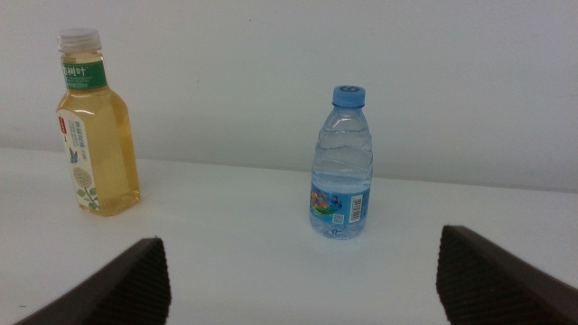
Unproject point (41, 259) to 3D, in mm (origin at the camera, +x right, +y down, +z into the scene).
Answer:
(-241, 95, 409)

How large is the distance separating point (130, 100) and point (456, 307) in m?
0.64

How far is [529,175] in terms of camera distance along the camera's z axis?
2.134 ft

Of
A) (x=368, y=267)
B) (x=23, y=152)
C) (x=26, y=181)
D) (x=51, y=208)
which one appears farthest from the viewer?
(x=23, y=152)

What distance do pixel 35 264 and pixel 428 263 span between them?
40.2 cm

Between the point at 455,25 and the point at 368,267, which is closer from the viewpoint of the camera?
the point at 368,267

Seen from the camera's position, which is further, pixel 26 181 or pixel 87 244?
pixel 26 181

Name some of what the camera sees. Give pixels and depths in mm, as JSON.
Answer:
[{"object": "plain white tabletop", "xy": [226, 244], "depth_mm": 450}, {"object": "blue cap", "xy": [349, 97], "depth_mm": 425}]

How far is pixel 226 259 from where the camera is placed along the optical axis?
0.43 m

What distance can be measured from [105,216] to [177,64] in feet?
0.86

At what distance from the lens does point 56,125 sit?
2.262 feet

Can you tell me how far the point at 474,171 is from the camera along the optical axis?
25.90 inches

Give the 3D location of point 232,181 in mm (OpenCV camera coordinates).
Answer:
(-72, 24, 590)

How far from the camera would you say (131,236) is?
45.4cm

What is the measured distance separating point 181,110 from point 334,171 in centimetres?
32.8

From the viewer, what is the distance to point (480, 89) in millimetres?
599

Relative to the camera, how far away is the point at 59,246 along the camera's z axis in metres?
0.43

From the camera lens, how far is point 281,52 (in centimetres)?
60.8
